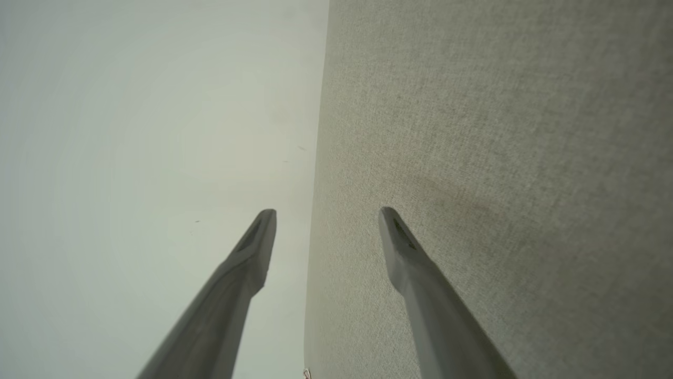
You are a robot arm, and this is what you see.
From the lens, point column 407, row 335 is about 16 centimetres away.
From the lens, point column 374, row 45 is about 18 centimetres away.
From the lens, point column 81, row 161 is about 48 centimetres away.
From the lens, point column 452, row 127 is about 12 centimetres away.
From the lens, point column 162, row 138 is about 50 centimetres away.
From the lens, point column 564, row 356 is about 8 centimetres away.
